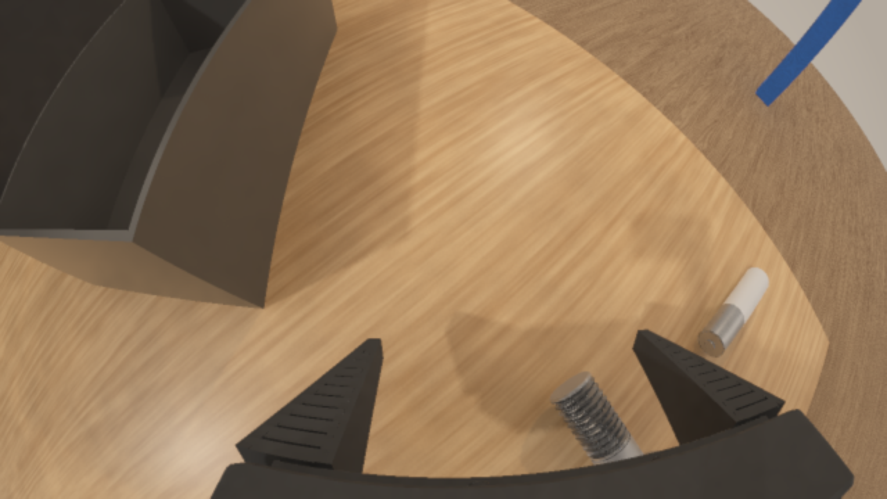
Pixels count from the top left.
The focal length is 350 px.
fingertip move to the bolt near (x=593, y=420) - right: 33 millimeters; down: 31 millimeters; back: 8 millimeters
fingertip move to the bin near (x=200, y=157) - left: 104 millimeters; up: 64 millimeters; forward: 5 millimeters
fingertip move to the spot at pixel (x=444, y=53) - left: 26 millimeters; up: 119 millimeters; forward: 150 millimeters
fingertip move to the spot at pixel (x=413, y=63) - left: 45 millimeters; up: 111 millimeters; forward: 141 millimeters
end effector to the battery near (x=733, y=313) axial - 28 millimeters
